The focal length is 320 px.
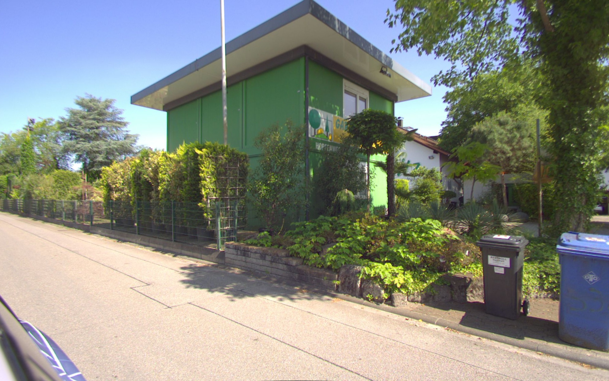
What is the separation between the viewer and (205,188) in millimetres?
7550

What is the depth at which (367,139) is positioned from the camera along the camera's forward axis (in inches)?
393

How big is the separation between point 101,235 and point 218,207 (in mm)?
8208

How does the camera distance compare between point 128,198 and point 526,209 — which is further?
point 526,209

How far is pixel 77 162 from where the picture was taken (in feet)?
159

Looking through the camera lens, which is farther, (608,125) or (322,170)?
(322,170)

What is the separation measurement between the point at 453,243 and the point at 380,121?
5.30 metres

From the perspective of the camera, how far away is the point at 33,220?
73.1 feet

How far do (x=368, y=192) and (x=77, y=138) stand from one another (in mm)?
55526

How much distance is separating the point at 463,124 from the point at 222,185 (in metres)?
24.3

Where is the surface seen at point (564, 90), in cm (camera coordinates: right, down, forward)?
(485, -177, 580)

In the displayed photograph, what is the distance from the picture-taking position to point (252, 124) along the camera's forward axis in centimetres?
1118

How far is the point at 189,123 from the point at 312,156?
712 cm

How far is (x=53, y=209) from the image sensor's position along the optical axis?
18196 millimetres

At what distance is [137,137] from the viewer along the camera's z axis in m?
55.8

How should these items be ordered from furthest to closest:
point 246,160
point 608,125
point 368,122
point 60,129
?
point 60,129 > point 368,122 > point 246,160 > point 608,125

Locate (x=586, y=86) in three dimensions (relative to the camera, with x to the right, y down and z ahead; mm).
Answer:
(5090, -1780, 5627)

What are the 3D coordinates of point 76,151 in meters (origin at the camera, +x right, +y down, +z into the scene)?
(-33.92, -5.54, 48.12)

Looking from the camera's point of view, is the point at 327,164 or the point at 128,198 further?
the point at 128,198

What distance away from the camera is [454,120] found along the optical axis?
26.6 m

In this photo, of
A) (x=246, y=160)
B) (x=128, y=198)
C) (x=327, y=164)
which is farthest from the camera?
(x=128, y=198)

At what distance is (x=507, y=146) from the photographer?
16093 millimetres

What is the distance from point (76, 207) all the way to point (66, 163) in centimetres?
4822
